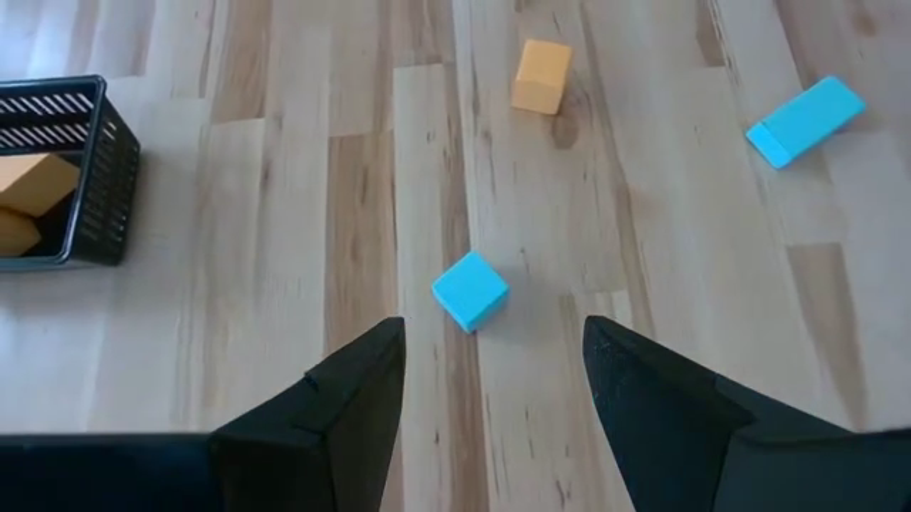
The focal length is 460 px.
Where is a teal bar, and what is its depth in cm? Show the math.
Pixel: (804, 123)
Edges: (759, 153), (851, 88)
Apparent size = √((851 - 759)² + (153 - 88)²) = 113 px
Actual size ≈ 6.6 cm
Depth = focal length × actual size / apparent size = 460 × 6.6 / 113 = 26.9 cm
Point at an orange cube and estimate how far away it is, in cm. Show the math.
Pixel: (541, 73)
Edges: (517, 71), (565, 82)
Apparent size = √((565 - 517)² + (82 - 71)²) = 49 px
Actual size ≈ 3.0 cm
Depth = focal length × actual size / apparent size = 460 × 3.0 / 49 = 28.2 cm
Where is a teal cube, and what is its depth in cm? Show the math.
Pixel: (470, 292)
Edges: (448, 267), (492, 314)
Apparent size = √((492 - 448)² + (314 - 267)²) = 64 px
Actual size ≈ 3.4 cm
Depth = focal length × actual size / apparent size = 460 × 3.4 / 64 = 24.4 cm
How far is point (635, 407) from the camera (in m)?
0.081
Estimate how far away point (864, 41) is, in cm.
30.0
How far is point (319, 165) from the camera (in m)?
0.296
